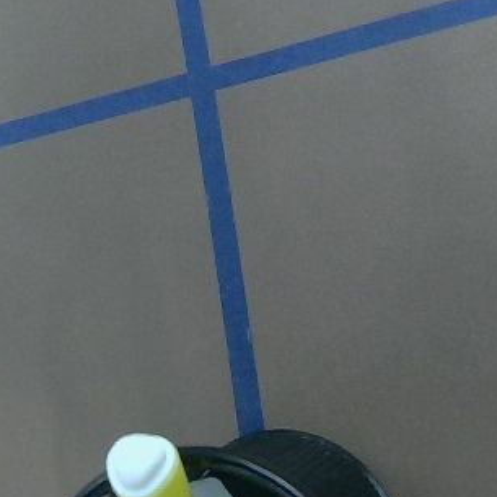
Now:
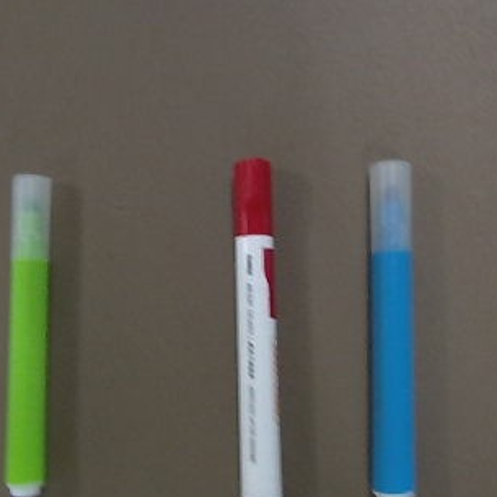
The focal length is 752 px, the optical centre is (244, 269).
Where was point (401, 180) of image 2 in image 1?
out of view
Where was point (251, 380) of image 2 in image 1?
out of view
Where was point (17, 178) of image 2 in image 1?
out of view
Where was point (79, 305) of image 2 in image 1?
out of view
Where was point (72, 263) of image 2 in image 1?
out of view
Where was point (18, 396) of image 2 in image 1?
out of view
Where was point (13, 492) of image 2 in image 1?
out of view
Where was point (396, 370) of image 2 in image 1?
out of view
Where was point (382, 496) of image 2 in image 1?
out of view
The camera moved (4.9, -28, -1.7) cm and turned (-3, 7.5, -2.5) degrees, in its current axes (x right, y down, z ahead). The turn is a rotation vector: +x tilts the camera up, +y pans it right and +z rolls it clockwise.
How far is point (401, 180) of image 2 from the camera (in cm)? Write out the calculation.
In image 1: out of view, so can't triangulate
Estimated depth: about 29.0 cm
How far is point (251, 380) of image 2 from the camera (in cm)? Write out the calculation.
In image 1: out of view, so can't triangulate
Estimated depth: about 28.9 cm
